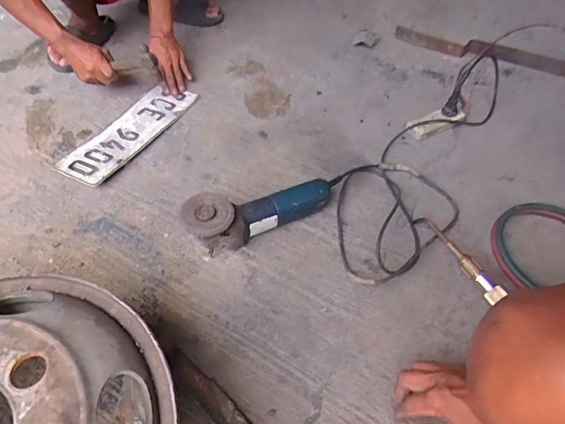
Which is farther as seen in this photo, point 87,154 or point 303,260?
point 87,154

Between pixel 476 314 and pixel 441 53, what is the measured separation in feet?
2.771

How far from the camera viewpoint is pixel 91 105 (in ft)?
3.377

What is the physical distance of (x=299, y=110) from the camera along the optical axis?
1015 mm

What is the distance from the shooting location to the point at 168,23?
1.067m

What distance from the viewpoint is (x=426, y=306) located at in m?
0.692

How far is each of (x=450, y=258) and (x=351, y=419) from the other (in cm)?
33.6

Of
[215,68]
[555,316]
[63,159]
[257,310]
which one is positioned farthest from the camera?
[215,68]

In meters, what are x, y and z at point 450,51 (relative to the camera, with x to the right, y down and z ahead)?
(0.485, -0.466, 1.215)

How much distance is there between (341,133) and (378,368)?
547 millimetres

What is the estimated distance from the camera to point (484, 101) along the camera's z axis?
1.082 m

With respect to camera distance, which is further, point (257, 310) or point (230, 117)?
point (230, 117)

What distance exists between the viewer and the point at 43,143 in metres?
0.943

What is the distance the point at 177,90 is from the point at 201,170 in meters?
0.315

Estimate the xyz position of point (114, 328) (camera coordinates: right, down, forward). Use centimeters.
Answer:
(-19.8, 13.7, 46.5)

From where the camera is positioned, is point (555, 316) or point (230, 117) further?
point (230, 117)

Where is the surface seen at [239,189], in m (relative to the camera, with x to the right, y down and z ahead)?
(-0.092, -0.048, 0.850)

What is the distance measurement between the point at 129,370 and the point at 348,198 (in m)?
0.542

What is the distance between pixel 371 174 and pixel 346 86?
335 mm

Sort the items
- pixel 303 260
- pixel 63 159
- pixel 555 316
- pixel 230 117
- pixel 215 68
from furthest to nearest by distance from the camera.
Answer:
pixel 215 68
pixel 230 117
pixel 63 159
pixel 303 260
pixel 555 316

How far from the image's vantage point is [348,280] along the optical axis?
718 millimetres

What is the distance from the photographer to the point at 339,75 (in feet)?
3.663

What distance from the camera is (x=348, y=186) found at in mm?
849
